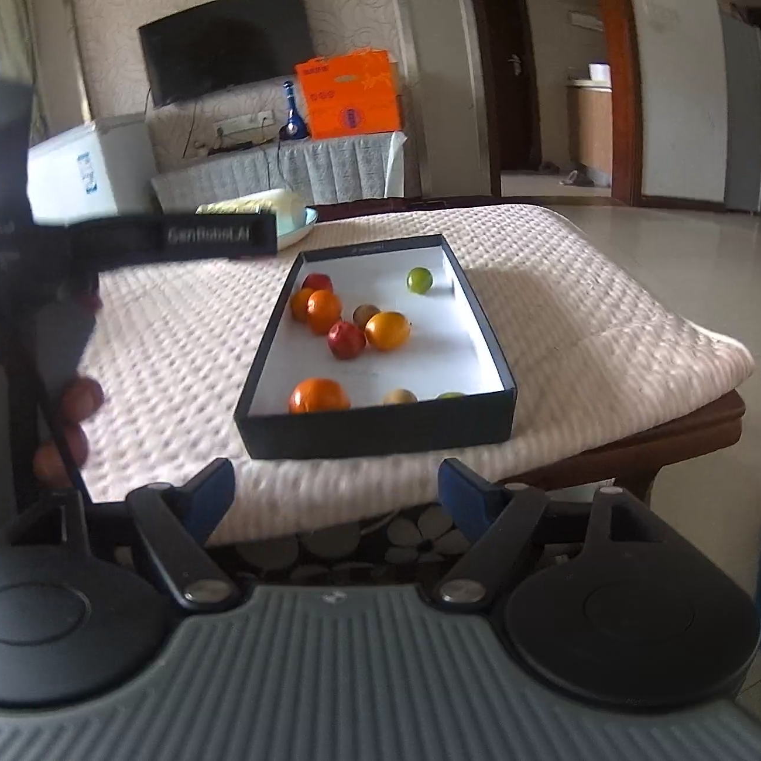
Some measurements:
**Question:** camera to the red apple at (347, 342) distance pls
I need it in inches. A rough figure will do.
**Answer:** Roughly 14 in from the viewpoint.

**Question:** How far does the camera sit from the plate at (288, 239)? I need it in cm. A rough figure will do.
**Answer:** Its depth is about 62 cm.

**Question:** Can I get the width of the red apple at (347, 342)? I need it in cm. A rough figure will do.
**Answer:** Just about 3 cm.

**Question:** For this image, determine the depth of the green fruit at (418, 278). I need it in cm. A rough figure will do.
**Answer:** 44 cm, roughly.

